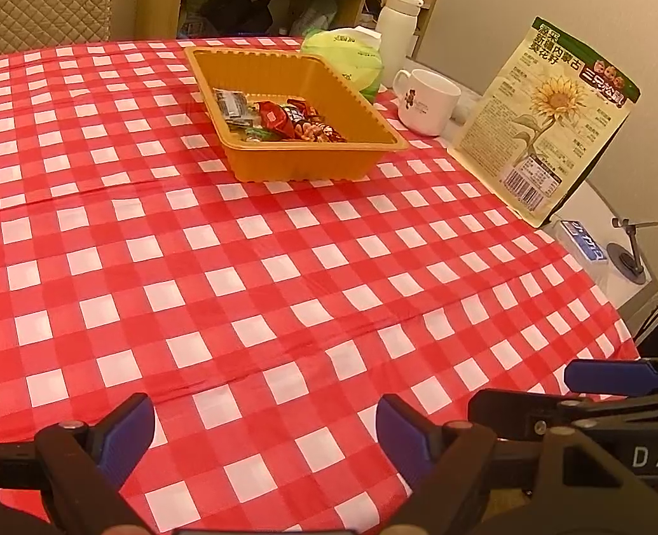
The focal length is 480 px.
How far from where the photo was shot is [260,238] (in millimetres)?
449

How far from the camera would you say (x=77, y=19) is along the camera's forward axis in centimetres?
106.3

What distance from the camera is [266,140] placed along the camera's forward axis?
1.808 ft

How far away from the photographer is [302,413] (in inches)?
13.16

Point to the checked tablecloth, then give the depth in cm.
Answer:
[88,266], 36.5 cm

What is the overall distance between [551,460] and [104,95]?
653mm

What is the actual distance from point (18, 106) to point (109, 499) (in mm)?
629

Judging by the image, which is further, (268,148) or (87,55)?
(87,55)

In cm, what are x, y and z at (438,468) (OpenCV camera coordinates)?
(2.1, 3.7, 8.1)

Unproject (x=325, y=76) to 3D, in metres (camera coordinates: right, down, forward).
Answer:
(0.000, -0.280, 0.656)

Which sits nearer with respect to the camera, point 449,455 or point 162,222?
point 449,455

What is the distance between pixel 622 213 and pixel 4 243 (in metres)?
1.342

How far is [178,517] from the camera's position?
0.835 ft

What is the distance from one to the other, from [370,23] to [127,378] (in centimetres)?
145.3

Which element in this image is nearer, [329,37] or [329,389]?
[329,389]

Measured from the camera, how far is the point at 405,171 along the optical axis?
0.618 meters

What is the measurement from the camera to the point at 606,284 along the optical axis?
1.942 ft

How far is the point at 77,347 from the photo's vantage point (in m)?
0.312
